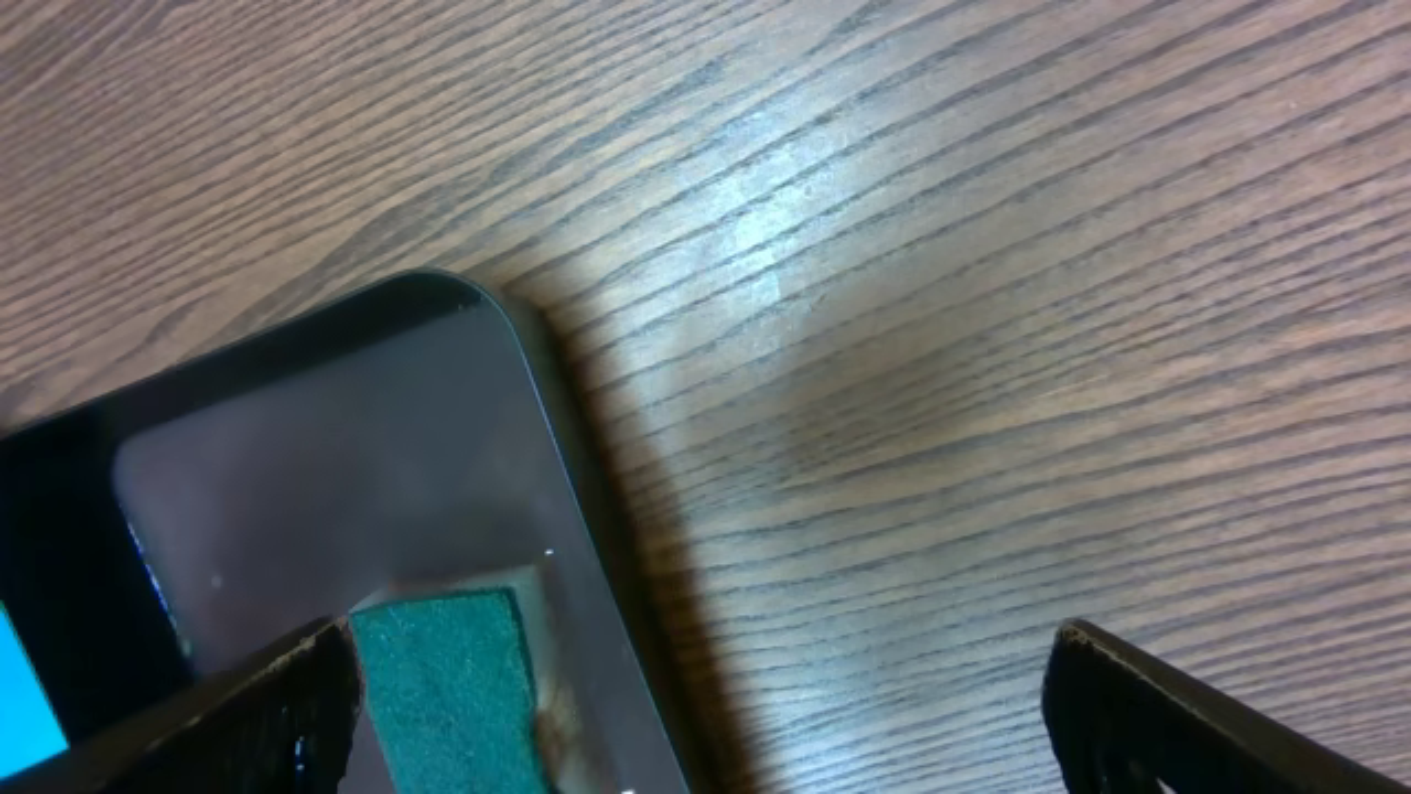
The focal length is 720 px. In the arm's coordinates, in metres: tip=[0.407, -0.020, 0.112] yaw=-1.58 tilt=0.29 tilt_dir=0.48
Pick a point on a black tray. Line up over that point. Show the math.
Black tray: at (331, 462)
Where the gripper would land: (756, 444)
Gap right in the image ≈ -0.138 m
Gap up in the image ≈ -0.011 m
Image right, in the arm's axes = (cos(yaw), sin(yaw)) = (cos(-1.58), sin(-1.58)) = (-0.009, -1.000)
Image up, in the arm's axes = (-sin(yaw), cos(yaw)) = (1.000, -0.009)
Move = gap right · image right + gap up · image up = -0.138 · (-0.009, -1.000) + (-0.011) · (1.000, -0.009) = (-0.010, 0.138) m
New position = tip + move = (0.407, -0.020) + (-0.010, 0.138) = (0.397, 0.118) m
Length of the move = √((-0.010)² + 0.138²) = 0.138 m
Lined up before the move (within 0.02 m)? 0.138 ≥ 0.02, so no
